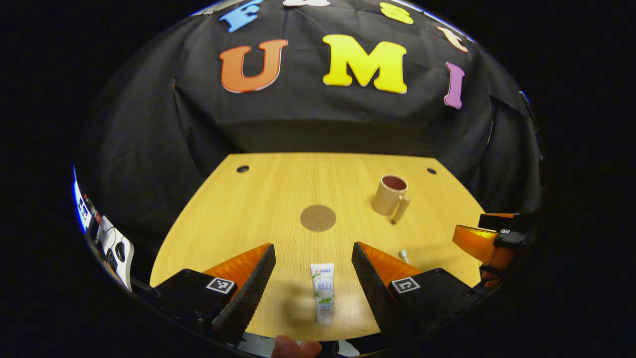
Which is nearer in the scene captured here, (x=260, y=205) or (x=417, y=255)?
(x=417, y=255)

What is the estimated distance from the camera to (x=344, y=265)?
24.2cm

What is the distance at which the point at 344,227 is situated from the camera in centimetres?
31.6

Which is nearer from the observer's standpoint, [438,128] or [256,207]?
[256,207]

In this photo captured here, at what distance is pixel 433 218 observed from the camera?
1.070ft

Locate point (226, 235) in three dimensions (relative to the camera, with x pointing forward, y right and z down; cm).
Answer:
(28.2, -19.4, 12.4)

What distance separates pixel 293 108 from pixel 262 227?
0.434 metres

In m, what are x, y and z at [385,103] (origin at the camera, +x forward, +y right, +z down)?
(0.470, 0.246, -0.330)

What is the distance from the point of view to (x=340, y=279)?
0.722ft

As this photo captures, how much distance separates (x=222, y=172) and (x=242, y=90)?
0.339 meters

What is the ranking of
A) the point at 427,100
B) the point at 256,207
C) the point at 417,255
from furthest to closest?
the point at 427,100 → the point at 256,207 → the point at 417,255

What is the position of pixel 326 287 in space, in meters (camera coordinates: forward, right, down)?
(0.204, 0.014, 0.188)

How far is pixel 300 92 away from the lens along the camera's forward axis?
1.466ft

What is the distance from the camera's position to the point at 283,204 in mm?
371

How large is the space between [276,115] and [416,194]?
0.545 metres

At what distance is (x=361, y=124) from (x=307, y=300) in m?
0.592

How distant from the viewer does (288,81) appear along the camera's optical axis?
1.375 ft

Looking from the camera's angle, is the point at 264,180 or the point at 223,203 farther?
the point at 264,180

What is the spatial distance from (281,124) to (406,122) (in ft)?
1.577

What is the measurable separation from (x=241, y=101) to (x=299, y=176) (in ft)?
1.239

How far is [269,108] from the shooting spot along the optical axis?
479 millimetres

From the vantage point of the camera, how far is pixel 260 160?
1.812ft

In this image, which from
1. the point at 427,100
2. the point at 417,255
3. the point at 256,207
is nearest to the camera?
the point at 417,255
